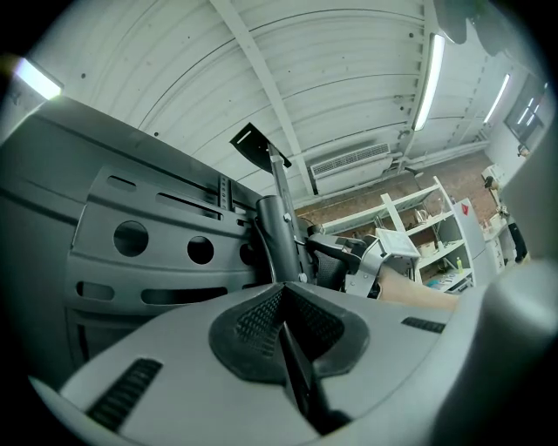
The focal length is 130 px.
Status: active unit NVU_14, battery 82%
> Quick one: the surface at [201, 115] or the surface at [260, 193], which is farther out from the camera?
surface at [260, 193]
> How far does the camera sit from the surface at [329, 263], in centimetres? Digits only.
23.0
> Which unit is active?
NVU_14
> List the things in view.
A grey panel with holes, a dark tube, black textured gripper pads, white shelves, strip lights and a white ceiling.
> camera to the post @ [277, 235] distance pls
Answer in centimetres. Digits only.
18.5
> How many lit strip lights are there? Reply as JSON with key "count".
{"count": 3}
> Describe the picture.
A fisheye view from a gripper with black textured pads shows a large dark grey panel with holes and slots beside a dark tube, in a room with a white ceiling, strip lights and white shelves.
